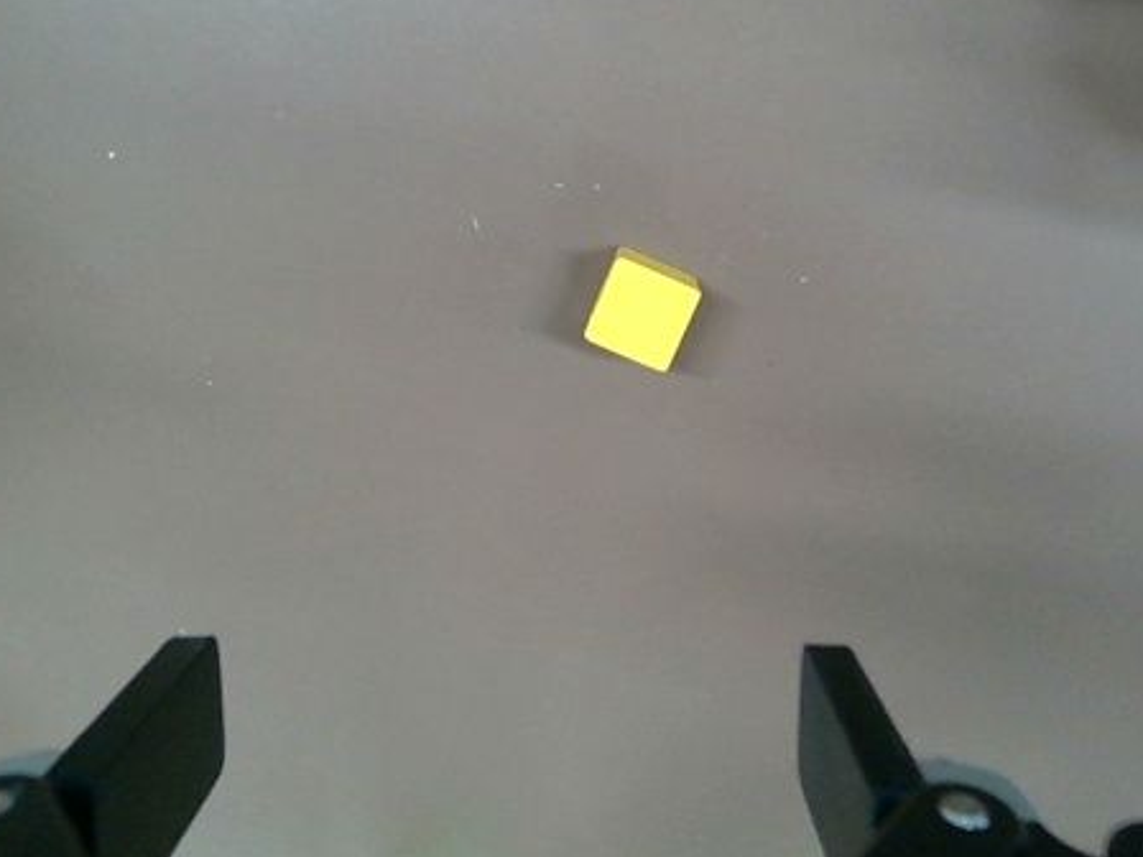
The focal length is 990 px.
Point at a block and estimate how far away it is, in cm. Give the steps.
Position in the image: (639, 312)
Edges: (623, 357), (663, 263)
Size in the image = sqrt((663 - 623)^2 + (357 - 263)^2) = 102 px
Real size ≈ 5.7 cm
Distance = focal length * real size / size in the image = 990 * 5.7 / 102 = 55.3 cm
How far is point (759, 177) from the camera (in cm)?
56.7
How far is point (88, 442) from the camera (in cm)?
62.3
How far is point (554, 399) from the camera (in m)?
0.600
